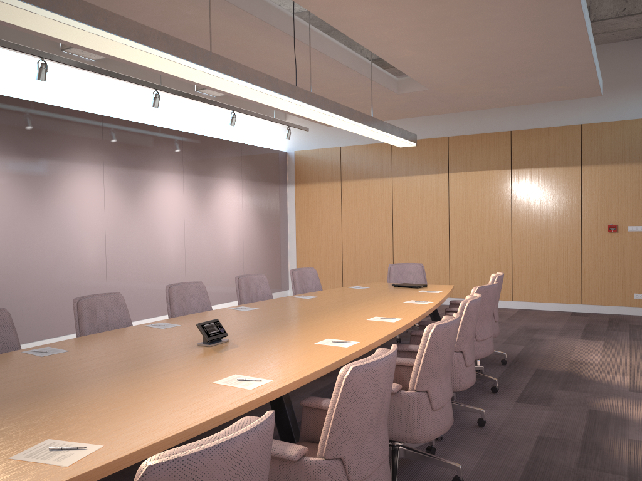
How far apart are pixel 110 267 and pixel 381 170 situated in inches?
209

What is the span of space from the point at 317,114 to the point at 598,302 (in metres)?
6.53

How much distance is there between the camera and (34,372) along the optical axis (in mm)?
2834

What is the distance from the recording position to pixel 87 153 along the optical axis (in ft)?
24.3

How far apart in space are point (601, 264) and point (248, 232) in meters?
6.09

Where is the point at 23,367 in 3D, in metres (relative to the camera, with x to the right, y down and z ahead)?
(-1.57, 0.67, 2.94)

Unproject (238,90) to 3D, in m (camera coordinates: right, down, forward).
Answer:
(-0.56, -1.01, 3.75)

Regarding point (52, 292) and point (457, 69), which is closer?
point (457, 69)

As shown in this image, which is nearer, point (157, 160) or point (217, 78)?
point (217, 78)

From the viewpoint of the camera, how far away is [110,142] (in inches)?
304

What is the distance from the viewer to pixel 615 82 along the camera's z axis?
8.69 metres

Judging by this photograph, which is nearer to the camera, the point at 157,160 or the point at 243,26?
the point at 243,26

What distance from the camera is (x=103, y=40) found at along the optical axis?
271 centimetres

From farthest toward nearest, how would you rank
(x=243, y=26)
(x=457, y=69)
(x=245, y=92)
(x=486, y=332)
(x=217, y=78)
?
(x=457, y=69), (x=486, y=332), (x=243, y=26), (x=245, y=92), (x=217, y=78)

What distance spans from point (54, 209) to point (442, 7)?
5274 millimetres

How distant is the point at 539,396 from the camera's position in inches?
186

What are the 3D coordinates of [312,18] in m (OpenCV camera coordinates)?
(-0.11, -2.98, 7.46)

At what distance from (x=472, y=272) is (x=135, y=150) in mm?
5977

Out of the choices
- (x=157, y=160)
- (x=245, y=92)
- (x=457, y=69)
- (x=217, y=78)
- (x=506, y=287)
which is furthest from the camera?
(x=506, y=287)

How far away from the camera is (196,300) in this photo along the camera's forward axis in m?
5.32

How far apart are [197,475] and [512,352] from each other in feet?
18.5

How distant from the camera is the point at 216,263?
970 cm

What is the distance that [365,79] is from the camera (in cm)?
620
